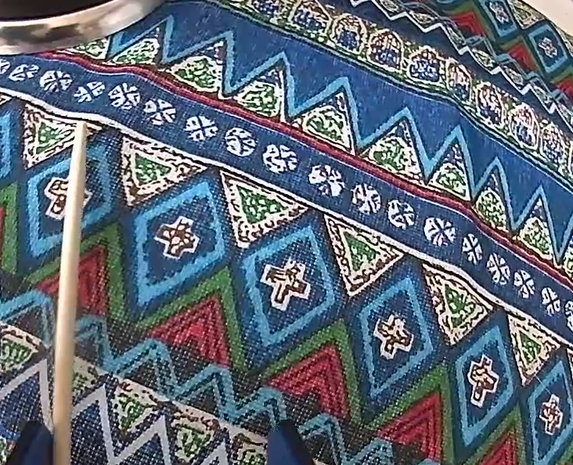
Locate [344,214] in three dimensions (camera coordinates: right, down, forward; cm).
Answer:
(1.9, -0.6, 15.7)

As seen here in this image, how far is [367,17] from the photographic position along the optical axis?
0.21 m

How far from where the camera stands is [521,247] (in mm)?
173

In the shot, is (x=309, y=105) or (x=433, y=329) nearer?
(x=433, y=329)

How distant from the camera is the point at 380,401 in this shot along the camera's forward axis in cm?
13.3

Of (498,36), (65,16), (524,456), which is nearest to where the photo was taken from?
(524,456)

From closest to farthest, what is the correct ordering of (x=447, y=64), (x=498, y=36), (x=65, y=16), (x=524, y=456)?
(x=524, y=456) → (x=65, y=16) → (x=447, y=64) → (x=498, y=36)

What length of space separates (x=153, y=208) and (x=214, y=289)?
0.03m

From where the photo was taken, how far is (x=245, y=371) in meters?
0.13

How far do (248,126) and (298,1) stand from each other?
0.266ft

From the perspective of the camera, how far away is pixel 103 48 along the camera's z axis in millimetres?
168

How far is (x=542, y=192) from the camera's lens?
19.0 cm

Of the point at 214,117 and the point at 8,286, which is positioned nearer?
the point at 8,286

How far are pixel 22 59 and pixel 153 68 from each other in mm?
53

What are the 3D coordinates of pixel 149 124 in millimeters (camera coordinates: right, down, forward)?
(-44, -37, 154)

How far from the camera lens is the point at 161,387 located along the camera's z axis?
0.394 feet

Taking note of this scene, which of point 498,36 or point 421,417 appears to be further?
point 498,36

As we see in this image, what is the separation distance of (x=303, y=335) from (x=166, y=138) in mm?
77

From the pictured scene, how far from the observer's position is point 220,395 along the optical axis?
0.403 feet

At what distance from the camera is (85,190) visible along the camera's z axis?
0.452 feet

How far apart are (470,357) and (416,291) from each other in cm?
2.8

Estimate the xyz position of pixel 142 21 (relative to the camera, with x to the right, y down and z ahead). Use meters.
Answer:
(-0.052, -0.088, 0.178)

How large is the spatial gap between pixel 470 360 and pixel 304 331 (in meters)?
0.06
